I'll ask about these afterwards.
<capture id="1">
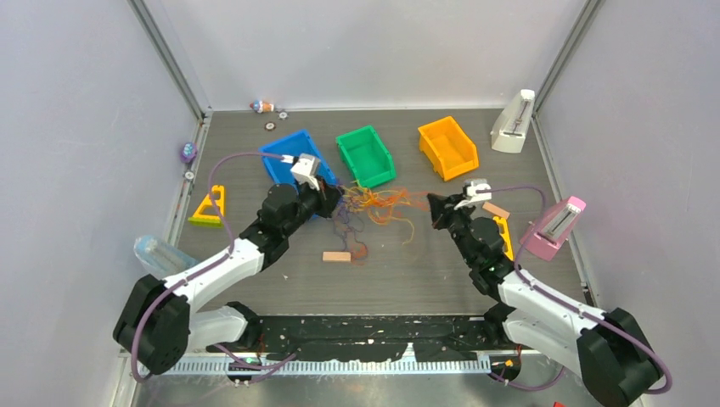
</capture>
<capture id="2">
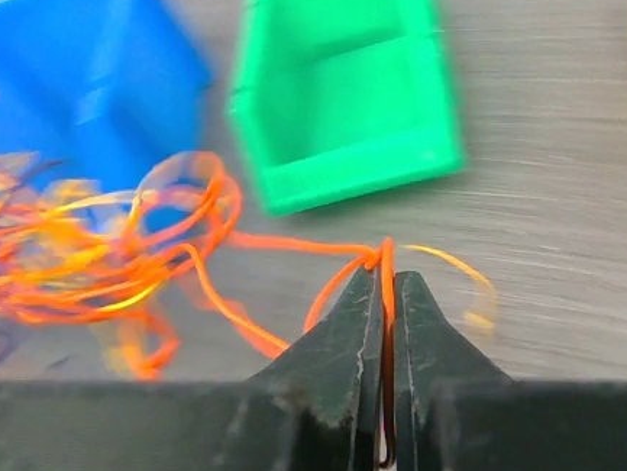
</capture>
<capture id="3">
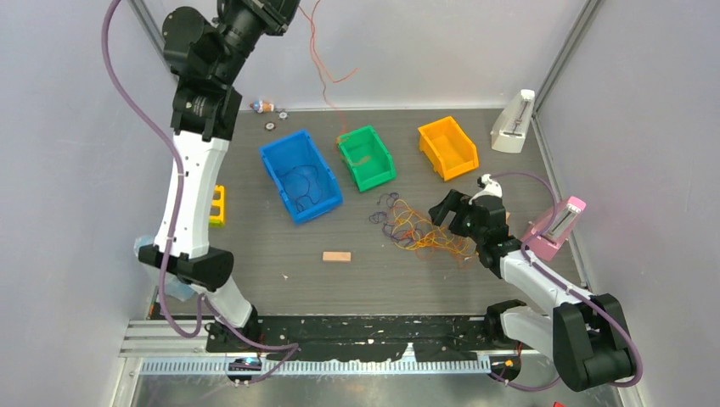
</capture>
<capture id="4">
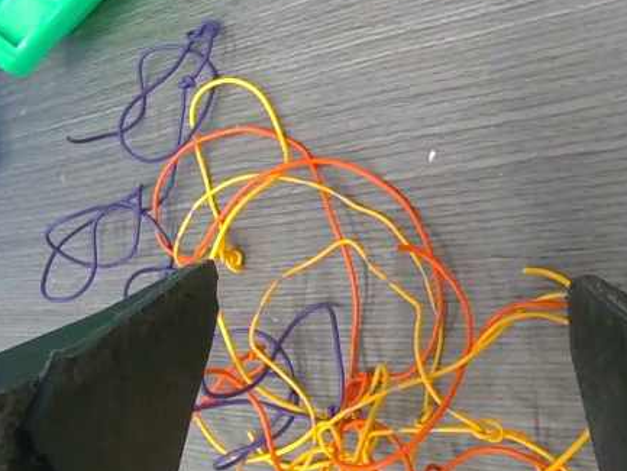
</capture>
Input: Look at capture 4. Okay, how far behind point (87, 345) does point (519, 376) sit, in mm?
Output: 95 millimeters.
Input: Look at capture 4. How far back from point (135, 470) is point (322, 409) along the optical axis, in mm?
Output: My estimate is 127 millimeters.
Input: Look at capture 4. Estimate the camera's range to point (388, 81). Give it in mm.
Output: I'd estimate 226 millimeters.
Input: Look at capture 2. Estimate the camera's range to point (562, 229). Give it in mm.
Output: About 328 millimeters.
